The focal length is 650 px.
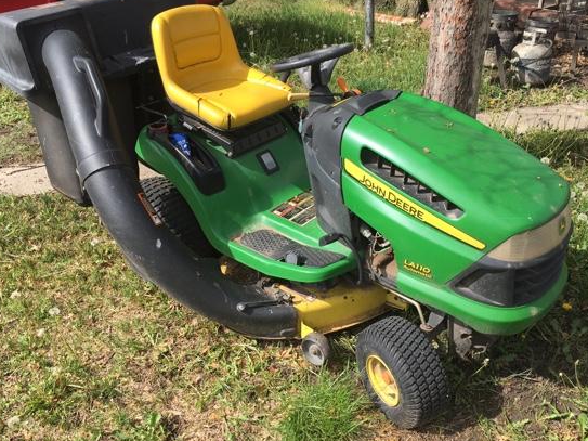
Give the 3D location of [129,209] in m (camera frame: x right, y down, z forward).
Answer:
(-0.58, -0.04, 2.29)

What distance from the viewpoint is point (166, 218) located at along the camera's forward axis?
2.84 meters

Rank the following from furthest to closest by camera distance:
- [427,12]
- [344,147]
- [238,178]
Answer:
[427,12] → [238,178] → [344,147]

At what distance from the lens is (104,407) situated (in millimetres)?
2357

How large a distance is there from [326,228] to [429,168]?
1.81 ft

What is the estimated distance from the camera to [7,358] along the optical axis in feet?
8.52

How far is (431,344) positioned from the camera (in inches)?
86.3

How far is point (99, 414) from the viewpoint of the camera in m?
2.33

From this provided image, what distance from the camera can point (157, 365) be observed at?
255cm

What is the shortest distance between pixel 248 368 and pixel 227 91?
3.91ft

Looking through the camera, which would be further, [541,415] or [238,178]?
[238,178]

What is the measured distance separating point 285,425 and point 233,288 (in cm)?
53

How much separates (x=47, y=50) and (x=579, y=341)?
2.42 metres

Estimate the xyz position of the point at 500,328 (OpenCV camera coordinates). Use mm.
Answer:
(629, 329, 1961)

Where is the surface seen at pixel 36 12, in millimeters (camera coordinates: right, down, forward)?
(-1070, -864, 2676)

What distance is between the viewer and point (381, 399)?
225 cm

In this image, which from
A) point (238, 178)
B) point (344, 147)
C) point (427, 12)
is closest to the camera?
point (344, 147)

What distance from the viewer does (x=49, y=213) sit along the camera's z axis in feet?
11.5

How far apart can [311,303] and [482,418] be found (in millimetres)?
718

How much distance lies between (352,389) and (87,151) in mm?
1302

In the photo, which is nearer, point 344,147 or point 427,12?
point 344,147

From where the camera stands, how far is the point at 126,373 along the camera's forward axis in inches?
99.0

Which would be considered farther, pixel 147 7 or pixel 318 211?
pixel 147 7
